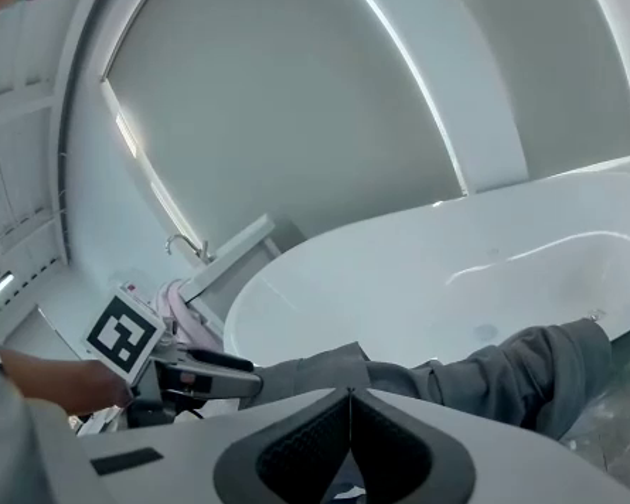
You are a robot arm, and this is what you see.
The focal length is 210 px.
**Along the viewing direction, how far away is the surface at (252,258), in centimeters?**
89.2

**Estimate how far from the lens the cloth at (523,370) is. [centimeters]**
12.2

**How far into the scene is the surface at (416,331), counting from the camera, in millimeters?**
696

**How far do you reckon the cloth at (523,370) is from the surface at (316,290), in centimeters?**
65.1

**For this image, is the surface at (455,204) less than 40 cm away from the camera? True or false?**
false

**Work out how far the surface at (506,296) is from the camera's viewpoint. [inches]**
21.9

